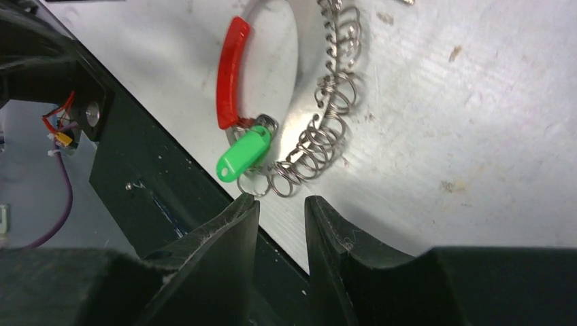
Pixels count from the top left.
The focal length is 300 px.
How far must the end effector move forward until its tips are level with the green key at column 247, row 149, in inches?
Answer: Close to 2.2 in.
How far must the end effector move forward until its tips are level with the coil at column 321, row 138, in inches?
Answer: Close to 1.9 in.
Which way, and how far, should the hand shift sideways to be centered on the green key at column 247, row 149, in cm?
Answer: Approximately 2.4 cm left.
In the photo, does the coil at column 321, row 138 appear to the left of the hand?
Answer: no
